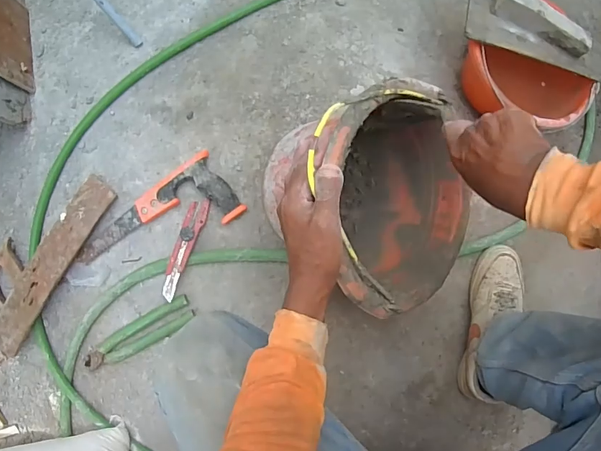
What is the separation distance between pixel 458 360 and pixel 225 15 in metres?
0.739

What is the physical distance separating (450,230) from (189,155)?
0.436 metres

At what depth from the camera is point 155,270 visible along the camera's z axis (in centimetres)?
68.4

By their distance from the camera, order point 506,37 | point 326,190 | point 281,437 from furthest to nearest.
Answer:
point 506,37
point 326,190
point 281,437

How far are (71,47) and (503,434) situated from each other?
1132 mm

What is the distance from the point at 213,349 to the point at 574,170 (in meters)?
0.383

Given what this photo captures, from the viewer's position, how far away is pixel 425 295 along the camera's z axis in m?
0.570

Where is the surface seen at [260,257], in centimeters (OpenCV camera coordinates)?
(-6.4, 5.0, 71.1)

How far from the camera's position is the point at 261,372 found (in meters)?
0.394

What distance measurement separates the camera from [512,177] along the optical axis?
1.114 ft

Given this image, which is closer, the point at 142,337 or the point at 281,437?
the point at 281,437

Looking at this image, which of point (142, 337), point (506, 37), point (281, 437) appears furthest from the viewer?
point (142, 337)

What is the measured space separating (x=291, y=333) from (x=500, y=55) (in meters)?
0.527

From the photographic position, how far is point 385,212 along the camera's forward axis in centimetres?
69.2

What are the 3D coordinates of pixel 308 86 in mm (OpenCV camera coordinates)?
(8, -242, 746)

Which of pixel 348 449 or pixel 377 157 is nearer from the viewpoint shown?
pixel 348 449

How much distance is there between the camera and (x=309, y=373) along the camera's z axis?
1.279 ft

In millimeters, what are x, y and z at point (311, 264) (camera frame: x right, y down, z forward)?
(11, 37, 418)

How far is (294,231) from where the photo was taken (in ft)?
1.426

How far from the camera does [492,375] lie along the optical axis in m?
0.598

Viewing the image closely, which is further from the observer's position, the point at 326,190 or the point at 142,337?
the point at 142,337

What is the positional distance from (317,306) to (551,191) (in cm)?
24.0

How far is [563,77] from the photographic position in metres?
0.619
